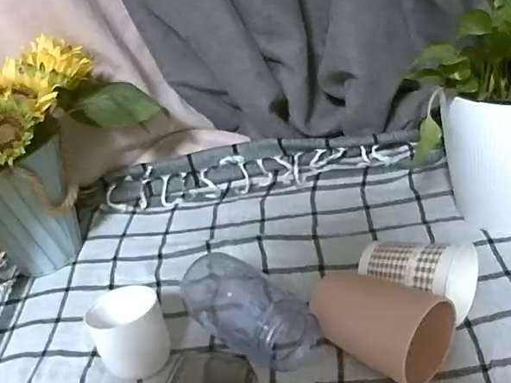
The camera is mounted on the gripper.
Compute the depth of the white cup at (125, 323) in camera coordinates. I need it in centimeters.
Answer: about 42.2 cm
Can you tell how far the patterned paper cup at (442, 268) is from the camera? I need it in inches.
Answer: about 16.4 in
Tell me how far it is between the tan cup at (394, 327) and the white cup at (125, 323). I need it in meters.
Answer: about 0.212 m
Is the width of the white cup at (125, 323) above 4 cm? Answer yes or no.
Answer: yes
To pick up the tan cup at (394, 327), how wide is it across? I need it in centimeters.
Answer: about 6.5 cm
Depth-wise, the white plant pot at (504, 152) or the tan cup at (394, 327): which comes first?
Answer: the tan cup
